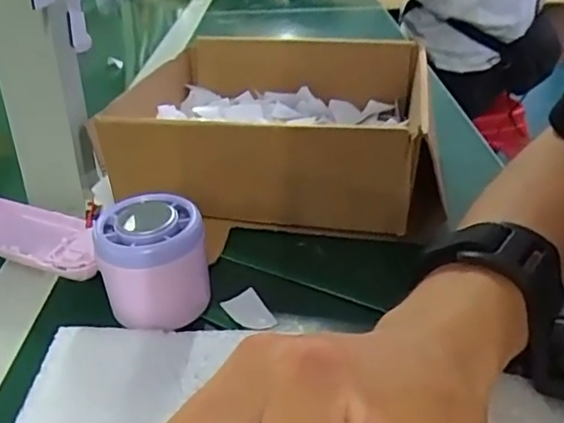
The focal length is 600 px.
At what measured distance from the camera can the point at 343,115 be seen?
52.9 cm

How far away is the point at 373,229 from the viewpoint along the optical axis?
1.257ft

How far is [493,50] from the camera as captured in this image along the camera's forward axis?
1245mm

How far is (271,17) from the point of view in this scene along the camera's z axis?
99.6cm

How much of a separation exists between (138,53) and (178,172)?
1246mm

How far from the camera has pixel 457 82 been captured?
4.061ft

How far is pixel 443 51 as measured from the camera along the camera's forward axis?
123.2 centimetres

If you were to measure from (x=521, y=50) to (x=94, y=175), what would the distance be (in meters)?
1.068

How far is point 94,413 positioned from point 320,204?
0.638ft

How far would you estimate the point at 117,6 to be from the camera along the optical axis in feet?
4.324

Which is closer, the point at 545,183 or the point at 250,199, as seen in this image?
the point at 545,183

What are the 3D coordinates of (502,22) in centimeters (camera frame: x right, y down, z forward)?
(42.4, -36.7, 123.4)

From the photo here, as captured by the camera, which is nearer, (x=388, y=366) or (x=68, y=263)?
(x=388, y=366)

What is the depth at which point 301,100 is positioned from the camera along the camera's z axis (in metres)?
0.521

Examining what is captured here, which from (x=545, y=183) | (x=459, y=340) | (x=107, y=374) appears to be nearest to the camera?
(x=459, y=340)

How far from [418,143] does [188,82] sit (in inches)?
10.07

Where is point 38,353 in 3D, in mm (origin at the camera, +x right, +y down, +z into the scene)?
(-119, 70, 279)

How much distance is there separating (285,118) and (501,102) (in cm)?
93.3

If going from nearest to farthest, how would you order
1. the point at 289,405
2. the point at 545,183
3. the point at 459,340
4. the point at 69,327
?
the point at 289,405 < the point at 459,340 < the point at 69,327 < the point at 545,183

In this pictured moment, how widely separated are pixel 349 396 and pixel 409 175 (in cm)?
21.3

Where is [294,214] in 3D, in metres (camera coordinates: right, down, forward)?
(0.007, 0.002, 0.388)

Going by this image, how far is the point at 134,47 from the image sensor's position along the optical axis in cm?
149.3

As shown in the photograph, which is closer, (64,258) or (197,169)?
(64,258)
